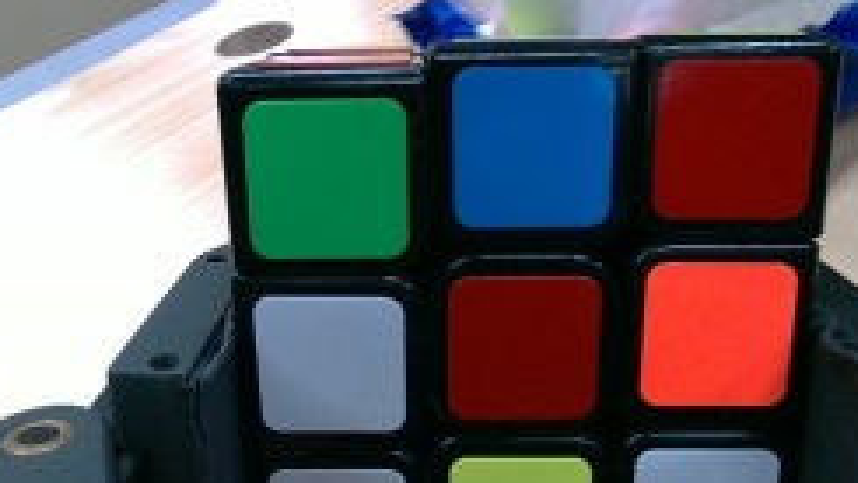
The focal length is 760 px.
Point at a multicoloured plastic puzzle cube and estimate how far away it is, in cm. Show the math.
Position in the image: (527, 208)
Edge pixels: (237, 319), (808, 307)
Span in pixels = √((808 - 237)² + (319 - 307)²) = 571 px
Actual span ≈ 6.2 cm
Distance from the camera = focal length × actual span / span in pixels = 760 × 6.2 / 571 = 8.3 cm
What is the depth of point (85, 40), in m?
1.546
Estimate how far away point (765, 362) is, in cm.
8.2
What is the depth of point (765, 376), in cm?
8.2
